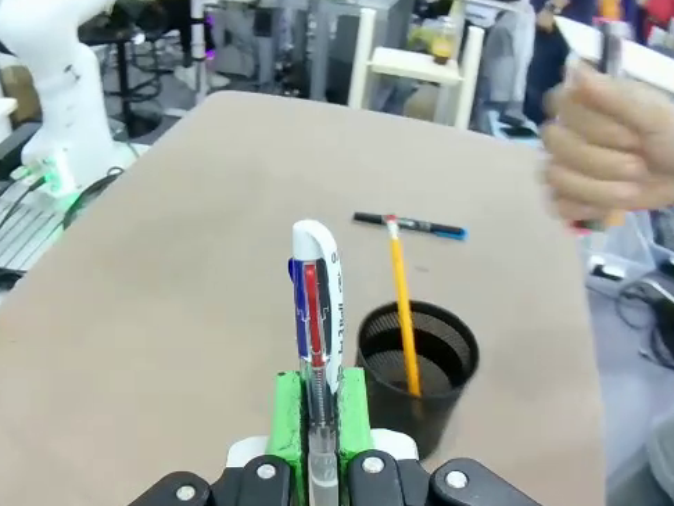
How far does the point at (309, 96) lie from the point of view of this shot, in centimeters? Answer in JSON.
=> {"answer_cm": 240.4}
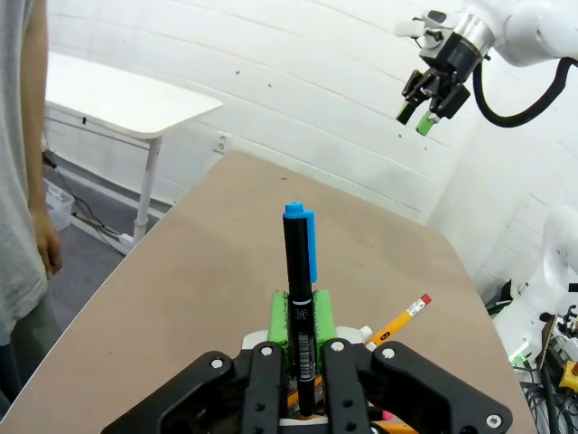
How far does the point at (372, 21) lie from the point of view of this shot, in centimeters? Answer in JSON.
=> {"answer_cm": 131.9}
